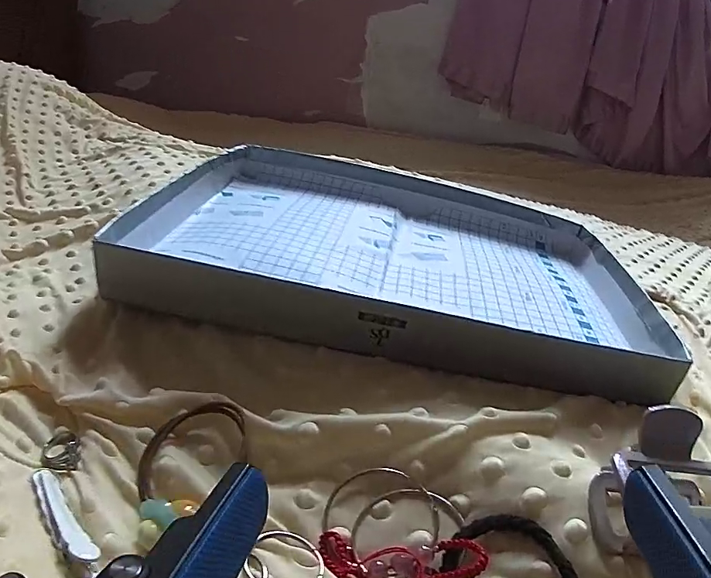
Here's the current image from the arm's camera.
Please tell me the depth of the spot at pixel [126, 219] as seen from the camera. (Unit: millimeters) Roughly 265 mm.
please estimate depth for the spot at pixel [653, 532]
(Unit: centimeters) Roughly 7.4 cm from the viewpoint.
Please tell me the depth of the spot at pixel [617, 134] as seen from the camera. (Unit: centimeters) Somewhere near 108.6 cm.
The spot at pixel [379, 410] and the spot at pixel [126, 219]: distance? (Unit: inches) The distance is about 7.5 in.
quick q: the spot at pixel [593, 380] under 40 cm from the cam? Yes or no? yes
